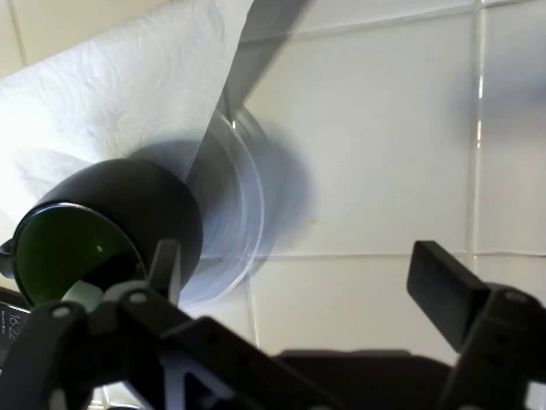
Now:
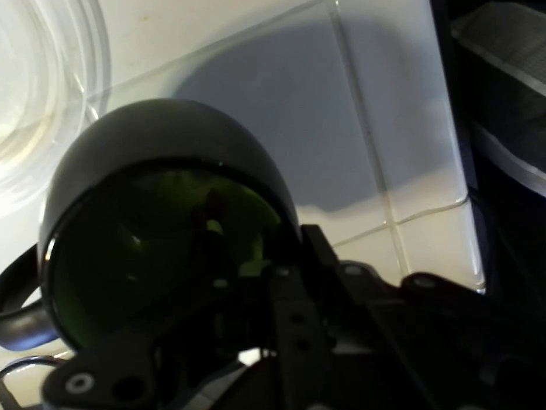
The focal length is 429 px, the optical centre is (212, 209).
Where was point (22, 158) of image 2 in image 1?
hidden
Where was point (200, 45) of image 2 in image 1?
[350, 252]
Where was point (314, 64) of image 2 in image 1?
hidden
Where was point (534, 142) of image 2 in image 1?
out of view
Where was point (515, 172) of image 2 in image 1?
out of view
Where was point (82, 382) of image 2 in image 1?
on the gripper
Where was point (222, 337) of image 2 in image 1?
on the gripper
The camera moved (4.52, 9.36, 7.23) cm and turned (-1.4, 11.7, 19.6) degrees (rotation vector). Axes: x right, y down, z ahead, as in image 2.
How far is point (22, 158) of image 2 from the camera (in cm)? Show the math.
Match in image 1: hidden, so can't triangulate
Depth by eye ~ 26.4 cm
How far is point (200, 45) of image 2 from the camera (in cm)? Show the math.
Match in image 1: (350, 252)
Lens distortion: small
With the camera's turn undone = (350, 252) rotated by (1.4, -11.7, -19.6) degrees = (264, 208)
Parallax in y = 208 - 45 = 163 px
Pixels from centre = 208 - 209 = -1 px
Depth = (focal length * move down - pixels from centre * move ahead) / parallax = (429 * 9.36 - (-1) * 7.23) / 163 = (4015.44 - (-7.23)) / 163 = 4022.67 / 163 = 24.7 cm
